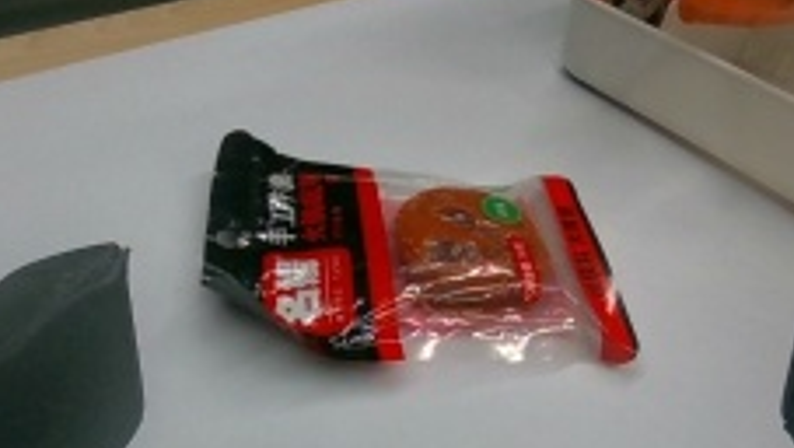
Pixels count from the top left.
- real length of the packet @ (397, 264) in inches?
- 6.1 inches.
